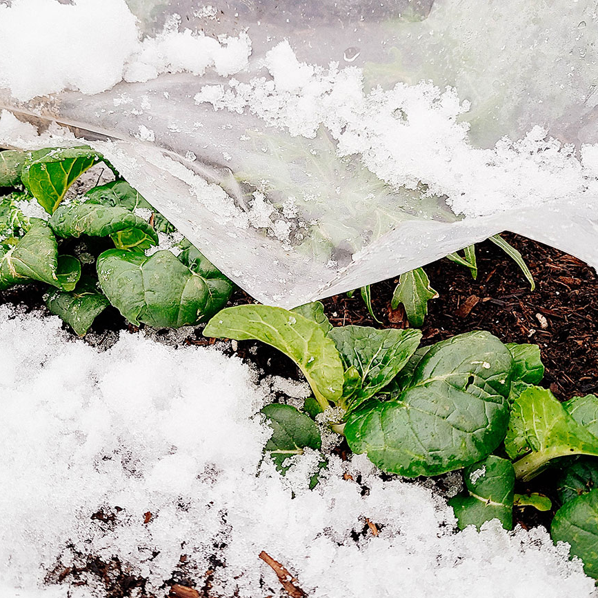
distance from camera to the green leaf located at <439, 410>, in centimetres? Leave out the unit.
41.0

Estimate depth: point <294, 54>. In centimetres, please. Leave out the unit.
53.3

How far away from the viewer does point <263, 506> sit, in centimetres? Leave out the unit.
42.7

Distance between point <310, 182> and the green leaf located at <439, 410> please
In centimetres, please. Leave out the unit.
17.2

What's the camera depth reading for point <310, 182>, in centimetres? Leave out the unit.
50.3

